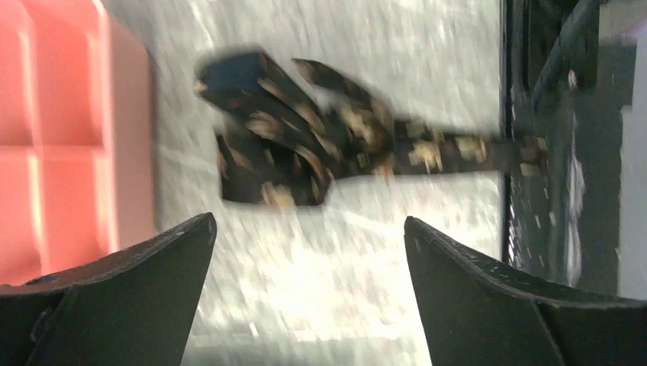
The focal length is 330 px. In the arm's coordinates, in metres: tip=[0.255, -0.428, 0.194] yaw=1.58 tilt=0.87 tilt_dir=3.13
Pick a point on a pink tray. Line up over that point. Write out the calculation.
Pink tray: at (75, 76)
Spot straight below the gripper: (310, 203)
Error right in the picture ≈ -0.207 m
Error up in the picture ≈ 0.106 m
Picture right, in the arm's axes = (cos(yaw), sin(yaw)) = (cos(1.58), sin(1.58)) = (-0.009, 1.000)
Picture up, in the arm's axes = (-sin(yaw), cos(yaw)) = (-1.000, -0.009)
Move = error right * picture right + error up * picture up = -0.207 * (-0.009, 1.000) + 0.106 * (-1.000, -0.009) = (-0.104, -0.208) m
Goal = tip + move = (0.255, -0.428) + (-0.104, -0.208) = (0.151, -0.636) m
Distance to move = sqrt((-0.104)^2 + (-0.208)^2) = 0.233 m
Lined up before the move (within 0.02 m)? 0.233 >= 0.02, so no
